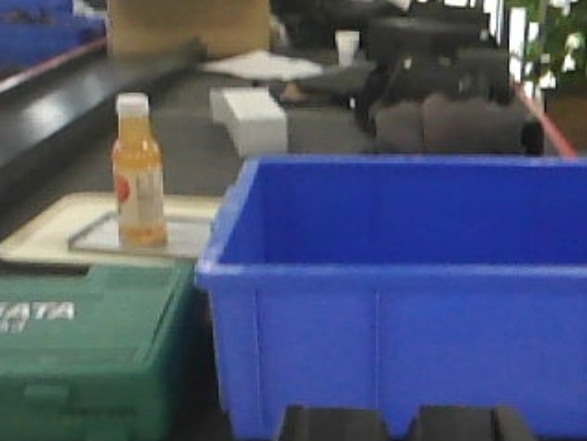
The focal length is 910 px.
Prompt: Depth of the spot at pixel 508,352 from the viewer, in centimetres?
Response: 74.9 cm.

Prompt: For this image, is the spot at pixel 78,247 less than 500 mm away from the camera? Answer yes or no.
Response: No.

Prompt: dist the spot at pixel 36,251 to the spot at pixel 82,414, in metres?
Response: 0.480 m.

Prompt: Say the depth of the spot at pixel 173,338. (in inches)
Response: 33.6 in.

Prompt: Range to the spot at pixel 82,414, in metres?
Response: 0.795 m.

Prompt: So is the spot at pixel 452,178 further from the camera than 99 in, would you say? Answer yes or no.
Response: No.

